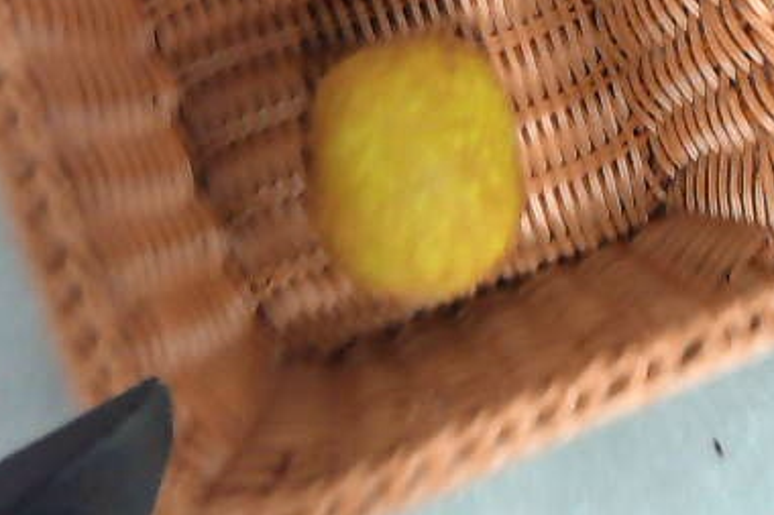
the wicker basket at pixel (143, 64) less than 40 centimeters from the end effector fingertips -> yes
